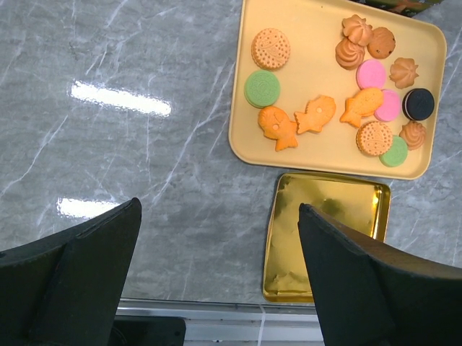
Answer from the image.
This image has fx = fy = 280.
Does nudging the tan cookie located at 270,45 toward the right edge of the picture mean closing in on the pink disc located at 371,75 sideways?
yes
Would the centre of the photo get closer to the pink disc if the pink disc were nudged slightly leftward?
yes
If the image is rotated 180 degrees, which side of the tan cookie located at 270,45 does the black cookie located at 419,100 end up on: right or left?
left
